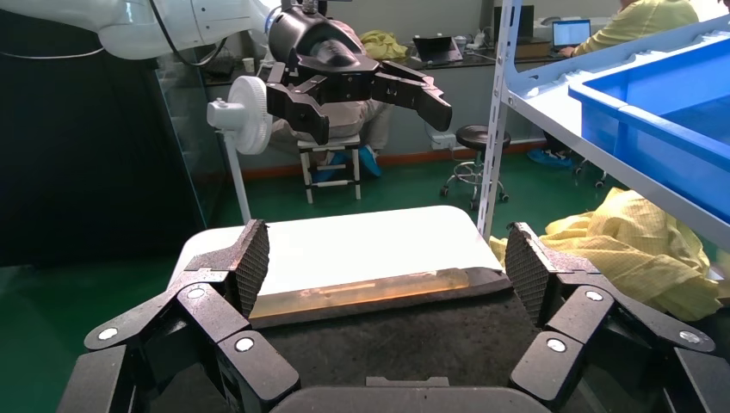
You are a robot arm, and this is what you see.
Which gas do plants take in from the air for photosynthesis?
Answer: Carbon dioxide
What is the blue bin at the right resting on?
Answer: A white metal shelf
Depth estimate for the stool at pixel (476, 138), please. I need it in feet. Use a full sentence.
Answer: The picture puts the stool at pixel (476, 138) at a depth of 6.9 feet.
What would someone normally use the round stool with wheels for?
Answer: It is for sitting on while being able to roll around easily.
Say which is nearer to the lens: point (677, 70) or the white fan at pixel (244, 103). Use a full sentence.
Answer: Weighing point (677, 70) against the white fan at pixel (244, 103) for camera distance, the nearer is point (677, 70).
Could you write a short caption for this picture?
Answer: A black robotic gripper opens in front of a white-topped surface in a green-floored workspace, with another robot arm overhead.
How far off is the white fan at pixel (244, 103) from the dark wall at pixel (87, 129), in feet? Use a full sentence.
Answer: The vector from the dark wall at pixel (87, 129) to the white fan at pixel (244, 103) has a length of 2.2 feet.
